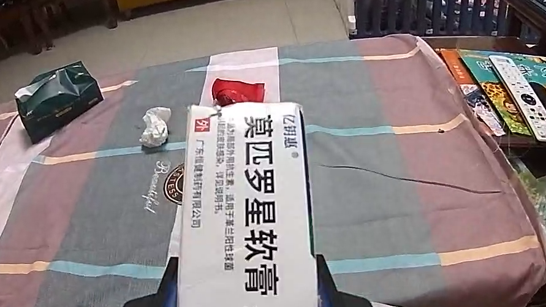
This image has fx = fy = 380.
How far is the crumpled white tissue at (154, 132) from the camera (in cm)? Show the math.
Physical size ≈ 6.4 cm
Opposite edges: (152, 149), (159, 106)
Apparent size = sqrt((159 - 152)^2 + (149 - 106)^2) = 44 px
Depth = focal length * physical size / apparent size = 380 * 6.4 / 44 = 55.3 cm
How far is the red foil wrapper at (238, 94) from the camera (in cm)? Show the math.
Physical size ≈ 7.9 cm
Opposite edges: (211, 91), (264, 97)
Apparent size = sqrt((264 - 211)^2 + (97 - 91)^2) = 53 px
Depth = focal length * physical size / apparent size = 380 * 7.9 / 53 = 56.6 cm
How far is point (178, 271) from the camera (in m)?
0.106
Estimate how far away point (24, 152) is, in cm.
59.1
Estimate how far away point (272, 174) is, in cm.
11.9
